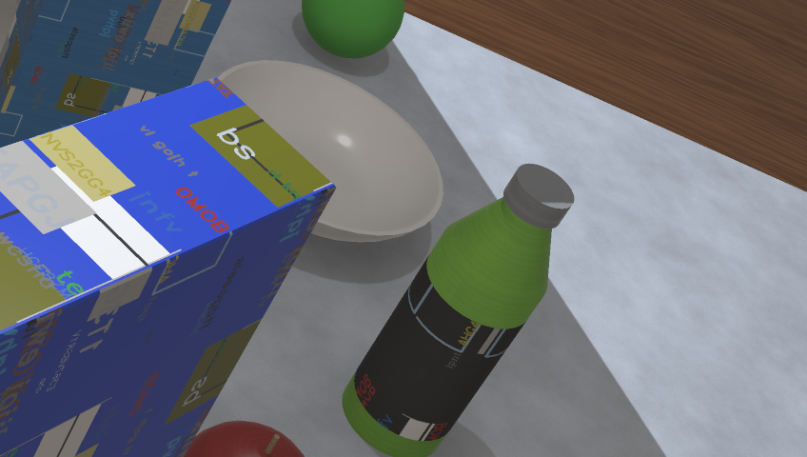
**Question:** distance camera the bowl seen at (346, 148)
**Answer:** ~99.4 cm

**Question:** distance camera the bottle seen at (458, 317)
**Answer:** ~77.1 cm

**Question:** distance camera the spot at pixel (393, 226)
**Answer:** ~94.4 cm

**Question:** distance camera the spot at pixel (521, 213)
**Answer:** ~74.9 cm

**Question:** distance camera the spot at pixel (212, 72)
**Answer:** ~100.4 cm

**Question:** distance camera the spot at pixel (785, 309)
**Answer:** ~110.3 cm

